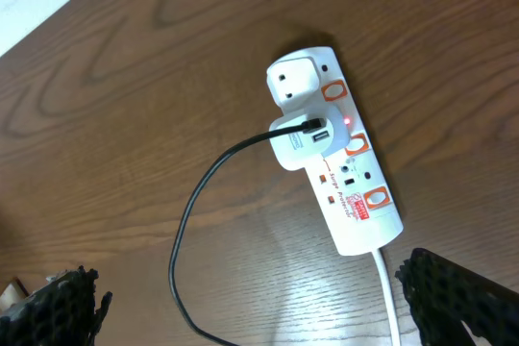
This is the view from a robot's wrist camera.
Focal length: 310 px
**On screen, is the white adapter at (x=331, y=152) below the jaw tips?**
No.

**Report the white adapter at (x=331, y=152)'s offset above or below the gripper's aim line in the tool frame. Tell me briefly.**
Move the gripper 2.7 centimetres down.

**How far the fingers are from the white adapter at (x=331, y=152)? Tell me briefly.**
Roughly 20.3 centimetres.

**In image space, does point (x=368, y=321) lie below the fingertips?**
Yes.

